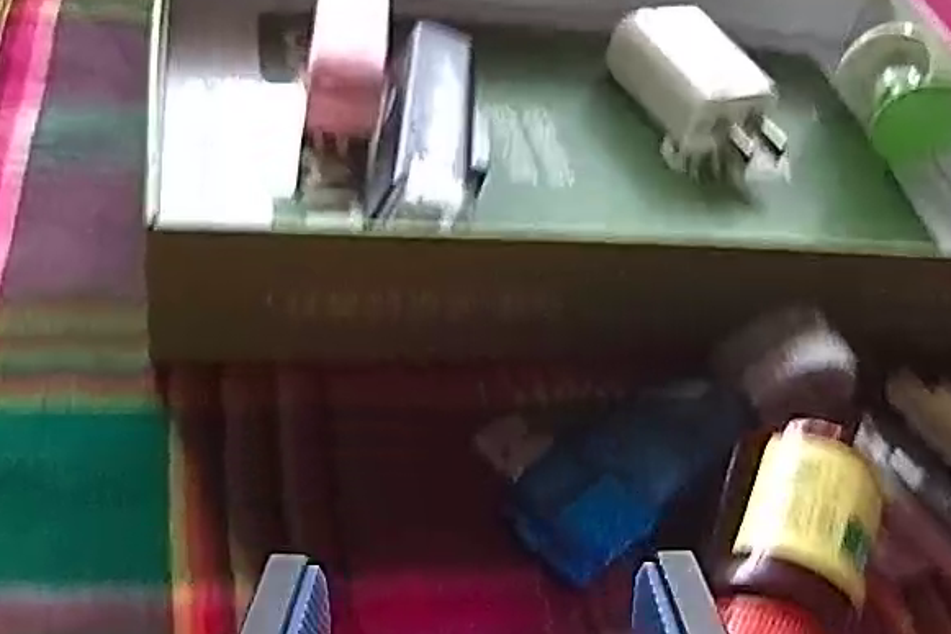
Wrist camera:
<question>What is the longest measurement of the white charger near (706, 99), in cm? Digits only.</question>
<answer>6</answer>
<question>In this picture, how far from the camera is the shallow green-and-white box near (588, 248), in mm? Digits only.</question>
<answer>185</answer>
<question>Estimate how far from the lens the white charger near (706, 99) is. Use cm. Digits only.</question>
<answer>26</answer>
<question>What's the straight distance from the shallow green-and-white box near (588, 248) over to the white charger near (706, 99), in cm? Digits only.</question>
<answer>10</answer>
